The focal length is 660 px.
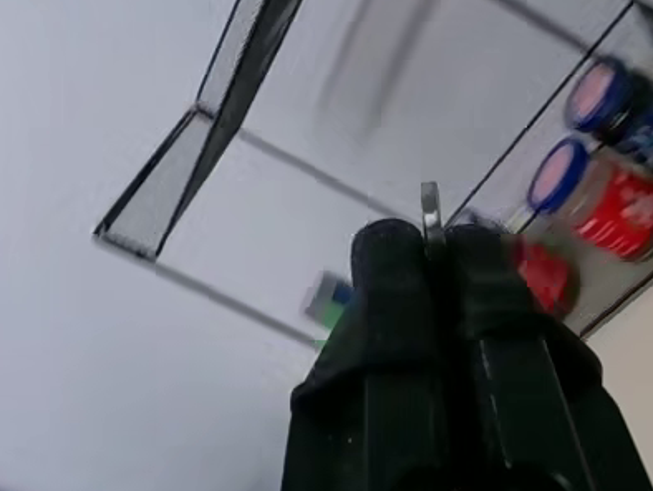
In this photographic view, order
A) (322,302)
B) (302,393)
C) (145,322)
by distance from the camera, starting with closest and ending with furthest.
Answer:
(302,393) → (322,302) → (145,322)

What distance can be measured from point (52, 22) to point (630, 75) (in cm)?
54.6

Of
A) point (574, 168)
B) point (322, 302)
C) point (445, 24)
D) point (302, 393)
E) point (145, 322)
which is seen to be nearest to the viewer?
point (302, 393)

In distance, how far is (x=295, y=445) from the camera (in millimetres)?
65

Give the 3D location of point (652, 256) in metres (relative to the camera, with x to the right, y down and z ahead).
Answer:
(0.211, 0.007, 0.411)

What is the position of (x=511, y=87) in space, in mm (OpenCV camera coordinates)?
(167, -143, 574)

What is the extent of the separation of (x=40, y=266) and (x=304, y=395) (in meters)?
0.91

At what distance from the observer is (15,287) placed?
936mm

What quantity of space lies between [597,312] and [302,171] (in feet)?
1.17

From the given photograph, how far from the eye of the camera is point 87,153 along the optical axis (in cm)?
75.2

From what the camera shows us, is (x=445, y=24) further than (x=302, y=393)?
Yes

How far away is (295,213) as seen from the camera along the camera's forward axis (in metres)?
0.74

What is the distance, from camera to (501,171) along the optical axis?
629 millimetres

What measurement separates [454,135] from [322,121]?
133 mm

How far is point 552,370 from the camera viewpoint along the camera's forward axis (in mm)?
64

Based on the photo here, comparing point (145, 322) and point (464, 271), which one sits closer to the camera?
point (464, 271)

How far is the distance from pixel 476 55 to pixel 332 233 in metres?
0.27

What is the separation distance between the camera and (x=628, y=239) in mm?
406

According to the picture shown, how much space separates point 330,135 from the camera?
661 mm

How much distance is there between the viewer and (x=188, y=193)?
47.8 cm

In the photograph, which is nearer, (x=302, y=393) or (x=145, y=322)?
(x=302, y=393)

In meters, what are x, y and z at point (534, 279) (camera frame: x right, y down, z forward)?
(0.151, 0.024, 0.468)

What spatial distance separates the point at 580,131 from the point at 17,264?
2.502 ft
